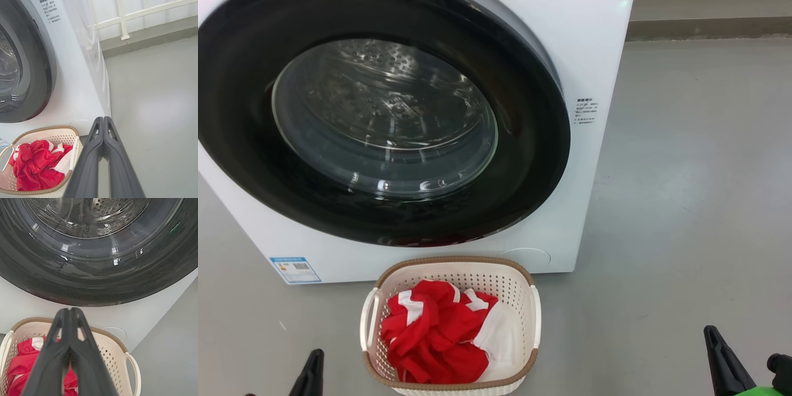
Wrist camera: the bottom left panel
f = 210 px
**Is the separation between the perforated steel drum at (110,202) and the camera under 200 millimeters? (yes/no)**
no

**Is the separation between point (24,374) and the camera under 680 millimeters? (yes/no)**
yes

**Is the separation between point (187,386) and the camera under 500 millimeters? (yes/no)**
no

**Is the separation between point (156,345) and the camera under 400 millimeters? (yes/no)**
no

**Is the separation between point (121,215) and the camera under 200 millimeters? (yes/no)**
no

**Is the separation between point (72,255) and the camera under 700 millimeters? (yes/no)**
yes

